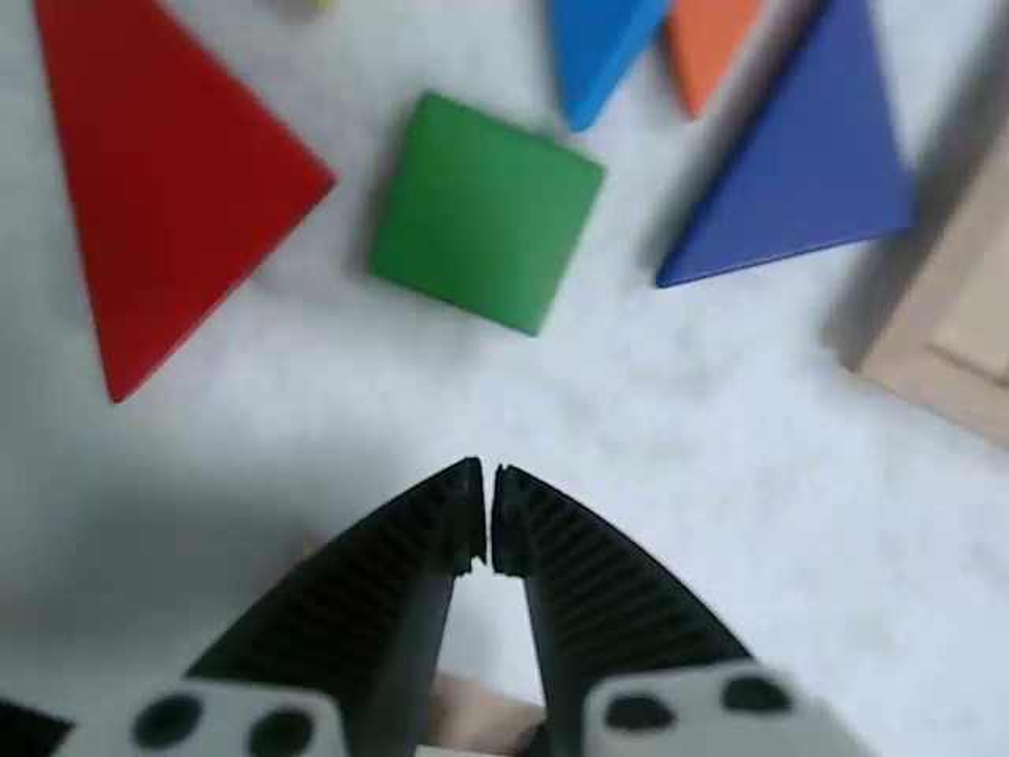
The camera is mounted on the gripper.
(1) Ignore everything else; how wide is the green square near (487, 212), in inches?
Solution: approx. 1.5 inches
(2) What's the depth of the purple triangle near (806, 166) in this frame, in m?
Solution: approx. 0.132 metres
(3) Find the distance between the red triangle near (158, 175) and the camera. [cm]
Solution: approx. 13.4 centimetres
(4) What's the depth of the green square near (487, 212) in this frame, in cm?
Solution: approx. 13.5 centimetres
